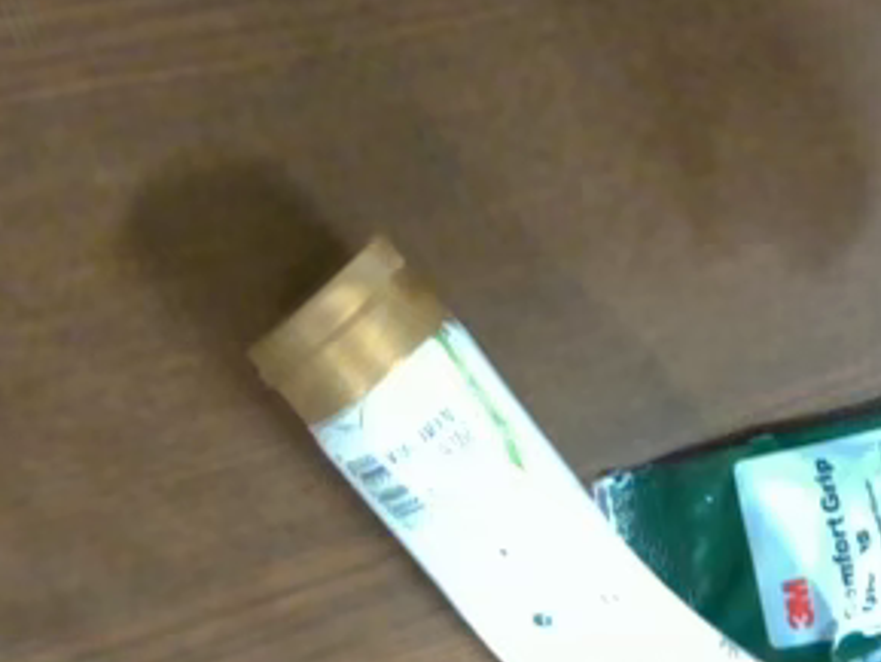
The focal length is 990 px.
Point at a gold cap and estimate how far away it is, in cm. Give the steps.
Location: (370, 315)
Edges: (282, 394), (414, 276)
Size in pixels = √((414 - 282)² + (394 - 276)²) = 177 px
True size ≈ 4.4 cm
Distance from the camera = focal length × true size / size in pixels = 990 × 4.4 / 177 = 24.6 cm
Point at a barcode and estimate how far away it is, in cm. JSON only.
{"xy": [391, 495], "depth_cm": 25.2}
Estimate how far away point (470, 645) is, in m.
0.30
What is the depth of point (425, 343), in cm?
24.3
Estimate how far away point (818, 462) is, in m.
0.31
